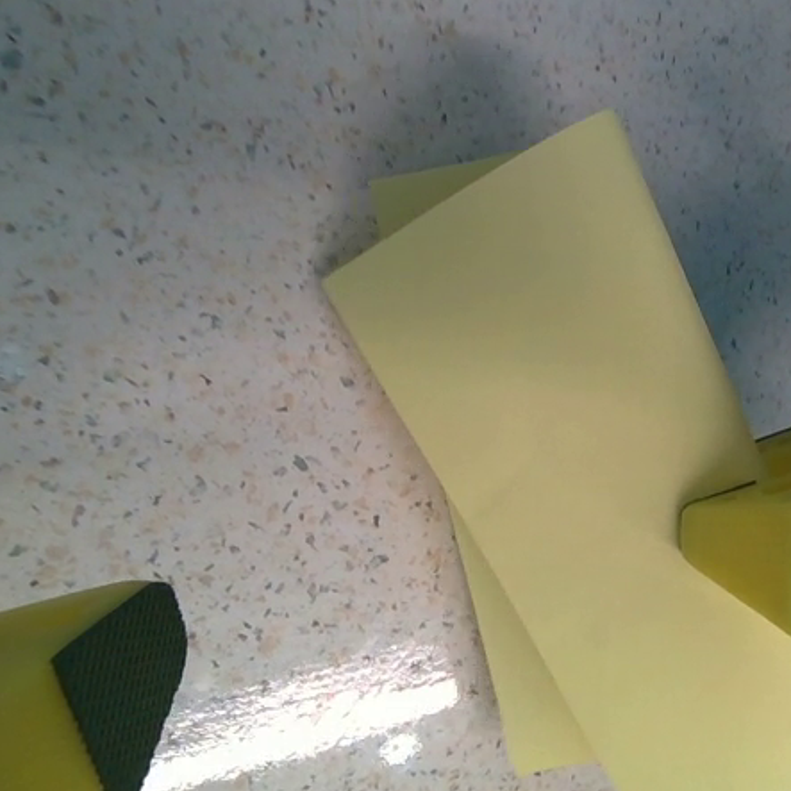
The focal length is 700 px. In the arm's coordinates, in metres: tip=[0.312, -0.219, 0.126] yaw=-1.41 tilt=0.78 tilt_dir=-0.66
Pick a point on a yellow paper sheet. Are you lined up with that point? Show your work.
Yellow paper sheet: at (529, 329)
Spot straight below the gripper: (262, 498)
Error right in the picture ≈ 0.056 m
Error up in the picture ≈ 0.046 m
Picture right, in the arm's axes = (cos(yaw), sin(yaw)) = (cos(-1.41), sin(-1.41)) = (0.160, -0.987)
Picture up, in the arm's axes = (-sin(yaw), cos(yaw)) = (0.987, 0.160)
Move = error right × picture right + error up × picture up = 0.056 × (0.160, -0.987) + 0.046 × (0.987, 0.160) = (0.054, -0.048) m
Goal = tip + move = (0.312, -0.219) + (0.054, -0.048) = (0.366, -0.267) m
Distance to move = √(0.054² + (-0.048)²) = 0.072 m
Lined up (within 0.02 m)? 0.072 ≥ 0.02, so no
